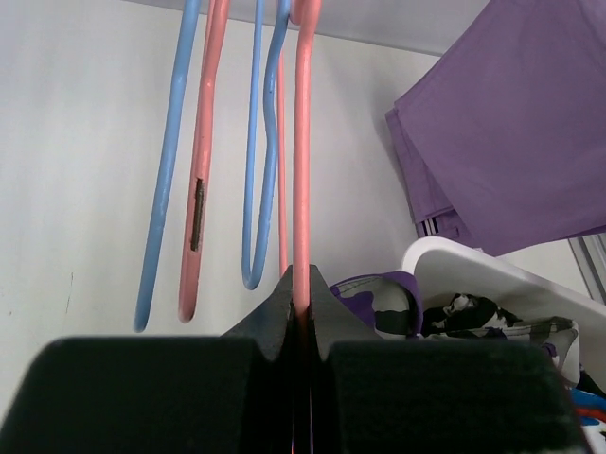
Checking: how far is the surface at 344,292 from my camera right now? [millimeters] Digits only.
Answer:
322
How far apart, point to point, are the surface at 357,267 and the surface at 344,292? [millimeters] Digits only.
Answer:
166
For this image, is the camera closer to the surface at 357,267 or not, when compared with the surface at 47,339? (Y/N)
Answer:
N
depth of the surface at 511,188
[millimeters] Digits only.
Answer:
396
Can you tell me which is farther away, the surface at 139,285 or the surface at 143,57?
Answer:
surface at 143,57
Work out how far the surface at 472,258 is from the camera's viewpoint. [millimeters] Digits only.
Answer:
334
